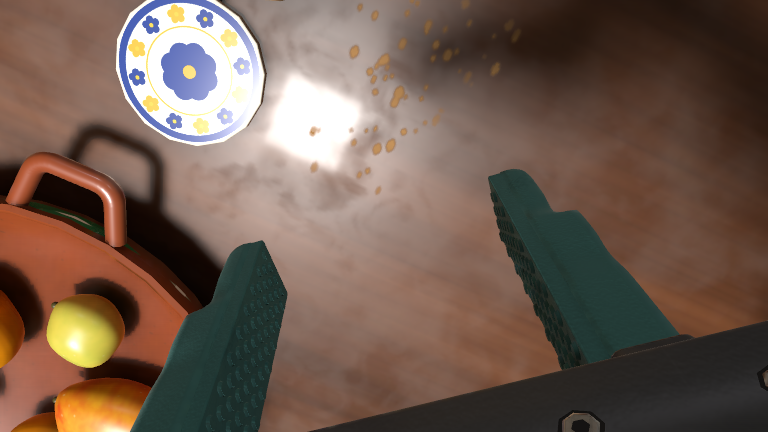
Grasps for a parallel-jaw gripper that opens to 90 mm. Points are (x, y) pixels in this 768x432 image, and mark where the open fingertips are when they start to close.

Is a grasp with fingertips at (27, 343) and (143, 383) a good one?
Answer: No

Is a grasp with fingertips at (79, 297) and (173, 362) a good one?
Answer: No

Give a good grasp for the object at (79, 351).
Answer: [[37, 290], [159, 332]]

